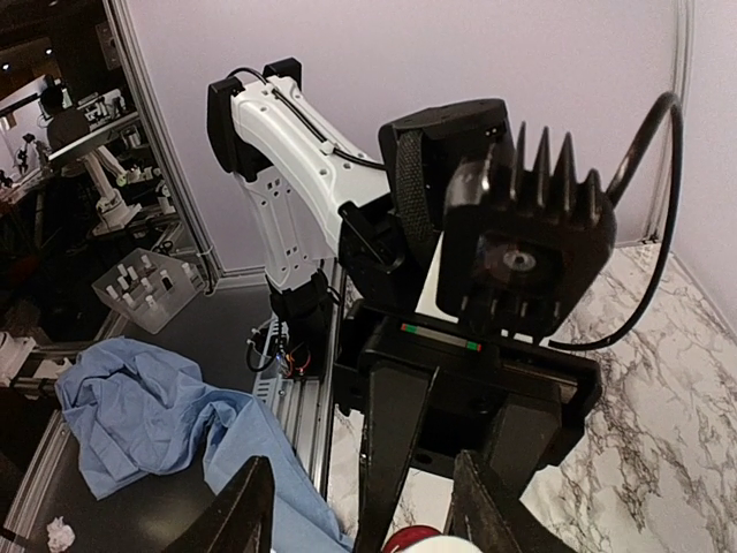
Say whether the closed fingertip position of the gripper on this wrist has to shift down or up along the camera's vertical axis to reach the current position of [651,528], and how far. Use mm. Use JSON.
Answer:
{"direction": "down", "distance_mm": 252}

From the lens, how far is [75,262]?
108.44 inches

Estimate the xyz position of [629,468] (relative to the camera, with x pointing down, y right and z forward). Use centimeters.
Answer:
(25.0, 34.7, 38.3)

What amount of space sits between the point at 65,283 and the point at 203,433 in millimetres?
2918

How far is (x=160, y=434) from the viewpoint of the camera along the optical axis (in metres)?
0.509

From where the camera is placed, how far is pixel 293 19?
558mm

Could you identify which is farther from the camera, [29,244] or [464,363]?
[29,244]

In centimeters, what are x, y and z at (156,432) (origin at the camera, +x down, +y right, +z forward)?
(24.1, -30.5, 51.4)

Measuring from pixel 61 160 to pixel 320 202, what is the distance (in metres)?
0.831

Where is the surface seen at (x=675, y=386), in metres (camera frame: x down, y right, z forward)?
(0.171, 0.479, 0.450)

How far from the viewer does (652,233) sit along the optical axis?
0.759 m

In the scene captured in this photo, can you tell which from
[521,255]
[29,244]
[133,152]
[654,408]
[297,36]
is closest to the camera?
[521,255]

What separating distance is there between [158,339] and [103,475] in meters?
0.315

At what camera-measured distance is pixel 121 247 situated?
123.0 cm

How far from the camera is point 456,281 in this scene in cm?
9.8

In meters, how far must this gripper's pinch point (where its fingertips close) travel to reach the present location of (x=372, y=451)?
0.019

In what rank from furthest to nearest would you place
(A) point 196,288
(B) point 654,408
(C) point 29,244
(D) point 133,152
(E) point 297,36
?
(C) point 29,244, (D) point 133,152, (A) point 196,288, (E) point 297,36, (B) point 654,408

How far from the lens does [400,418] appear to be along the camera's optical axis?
0.384 feet

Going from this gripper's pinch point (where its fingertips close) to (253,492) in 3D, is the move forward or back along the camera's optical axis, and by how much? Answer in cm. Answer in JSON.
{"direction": "back", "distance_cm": 1.7}

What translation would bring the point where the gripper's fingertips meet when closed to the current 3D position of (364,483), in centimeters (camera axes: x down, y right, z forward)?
(1.0, 0.1, 1.2)

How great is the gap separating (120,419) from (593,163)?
99.8cm

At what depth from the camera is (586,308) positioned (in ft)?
2.010

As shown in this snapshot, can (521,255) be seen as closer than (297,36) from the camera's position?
Yes

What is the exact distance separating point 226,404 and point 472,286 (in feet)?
1.630

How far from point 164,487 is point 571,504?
1.799 feet

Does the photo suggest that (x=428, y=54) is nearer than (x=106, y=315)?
Yes

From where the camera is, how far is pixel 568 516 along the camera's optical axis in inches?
14.25
